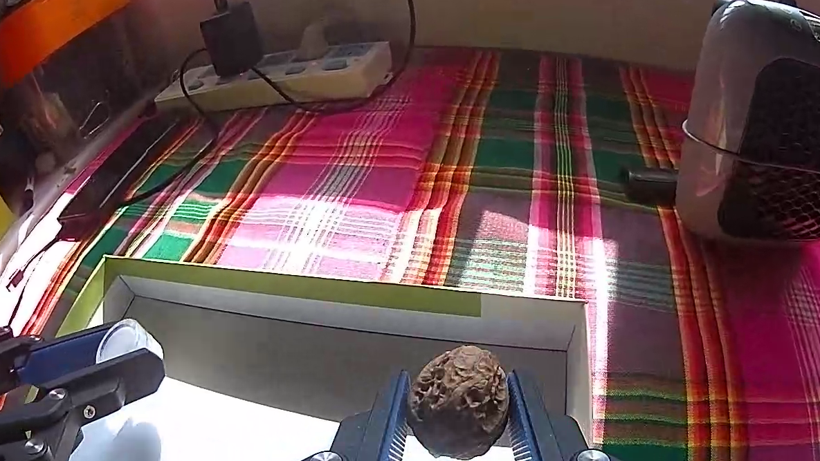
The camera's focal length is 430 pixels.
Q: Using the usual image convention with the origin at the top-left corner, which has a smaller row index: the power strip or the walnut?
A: the power strip
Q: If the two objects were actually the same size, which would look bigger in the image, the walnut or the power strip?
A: the walnut
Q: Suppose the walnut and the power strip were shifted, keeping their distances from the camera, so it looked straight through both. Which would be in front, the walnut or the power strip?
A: the walnut
